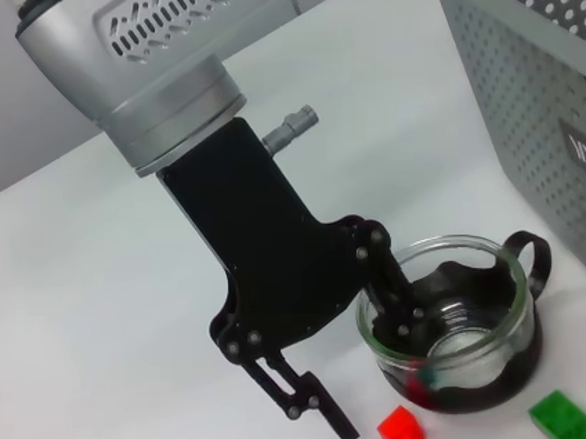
From the viewpoint of this photo, the spot at x=440, y=225 is 0.471 m away.
For the spot at x=159, y=40 versus the spot at x=452, y=191, closer to the camera is the spot at x=159, y=40.
Straight-line distance, the spot at x=452, y=191 to the spot at x=471, y=145: 0.040 m.
The camera sees the spot at x=538, y=367 at a depth of 0.382 m.
